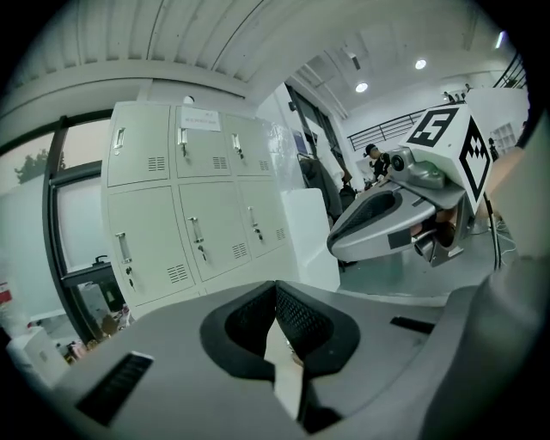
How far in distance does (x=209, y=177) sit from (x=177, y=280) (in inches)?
19.22

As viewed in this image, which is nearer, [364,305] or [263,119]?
[364,305]

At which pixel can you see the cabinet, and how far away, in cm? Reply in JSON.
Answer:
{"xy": [198, 198], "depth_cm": 53.8}

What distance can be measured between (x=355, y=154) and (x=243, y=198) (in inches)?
267.43

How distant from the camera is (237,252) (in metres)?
0.64

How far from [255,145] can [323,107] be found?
5441 millimetres

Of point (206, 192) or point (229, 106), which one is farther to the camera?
point (229, 106)

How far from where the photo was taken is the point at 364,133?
183.39 inches

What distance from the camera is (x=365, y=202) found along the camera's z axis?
0.14 meters

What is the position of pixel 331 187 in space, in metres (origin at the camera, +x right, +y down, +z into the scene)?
(0.652, -0.343, 1.413)

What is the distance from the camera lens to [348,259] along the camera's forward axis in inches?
4.75

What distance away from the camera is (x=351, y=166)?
4781mm

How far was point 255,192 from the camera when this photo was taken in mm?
756

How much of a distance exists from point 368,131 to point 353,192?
5.68 meters

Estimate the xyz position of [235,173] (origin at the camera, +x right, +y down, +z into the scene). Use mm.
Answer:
(-217, -242, 676)

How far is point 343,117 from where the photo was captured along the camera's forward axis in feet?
16.21

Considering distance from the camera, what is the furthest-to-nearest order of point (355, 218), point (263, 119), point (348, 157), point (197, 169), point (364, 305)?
point (348, 157), point (263, 119), point (197, 169), point (355, 218), point (364, 305)

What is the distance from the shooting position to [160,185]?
42.8cm
